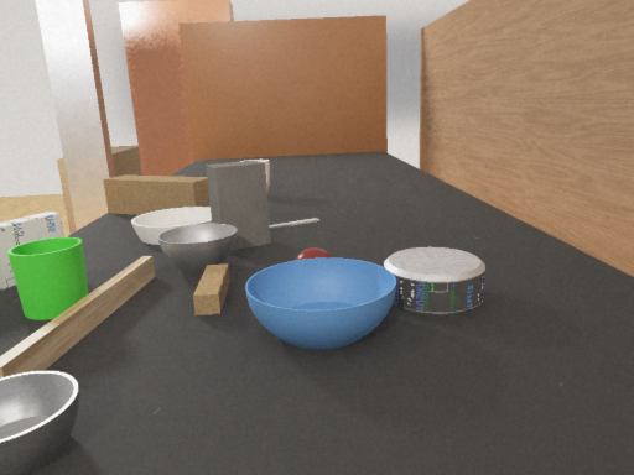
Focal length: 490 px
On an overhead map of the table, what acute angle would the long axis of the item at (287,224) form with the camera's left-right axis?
around 27 deg
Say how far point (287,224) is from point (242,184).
around 137 millimetres
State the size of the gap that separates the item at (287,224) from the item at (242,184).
around 39 millimetres
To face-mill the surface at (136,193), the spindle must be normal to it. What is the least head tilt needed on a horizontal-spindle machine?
around 0 deg
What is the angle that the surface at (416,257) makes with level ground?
around 0 deg
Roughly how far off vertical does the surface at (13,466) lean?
around 24 deg
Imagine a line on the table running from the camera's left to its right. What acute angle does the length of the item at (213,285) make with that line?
around 86 deg
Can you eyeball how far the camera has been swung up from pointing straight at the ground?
around 75 deg
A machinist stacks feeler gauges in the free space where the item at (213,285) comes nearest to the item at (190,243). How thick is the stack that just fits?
around 17 millimetres
